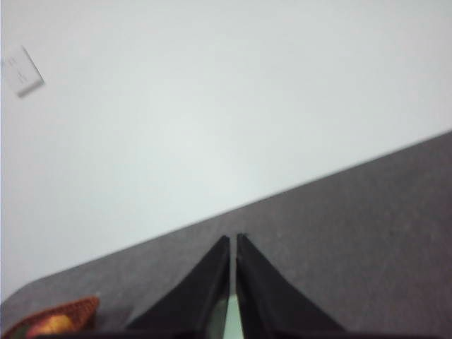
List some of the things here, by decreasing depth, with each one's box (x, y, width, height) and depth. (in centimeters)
- white wall switch: [1, 47, 43, 50]; 76.7 cm
- brown basket: [1, 296, 99, 43]; 53.7 cm
- red and yellow fruit: [26, 315, 47, 24]; 48.4 cm

